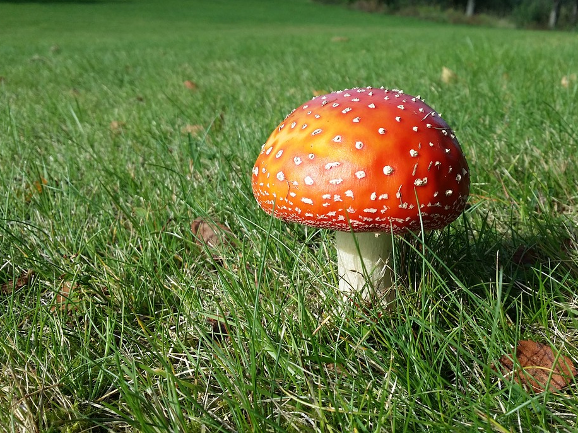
[request] what is distance of the fallen leaf located at (538, 367) to the camera
Give it in mm. Use a full sentence.
[reply] The distance between the lens and the fallen leaf located at (538, 367) is 300mm.
[request] Is the white mushroom stem located at (365, 265) farther from the camera than the fly agaric mushroom located at (364, 177), or is it the other way around? Use a full sentence.
[reply] Of the white mushroom stem located at (365, 265) and the fly agaric mushroom located at (364, 177), the more remote from the camera is the white mushroom stem.
[request] The fly agaric mushroom located at (364, 177) — how wide is it in reality? Give it in mm. Use a full sentence.
[reply] To fit around the fly agaric mushroom located at (364, 177), the fingers should spread 112mm.
[request] Check whether the white mushroom stem located at (365, 265) measures more than 64mm from side to side. (yes/no)
[reply] No
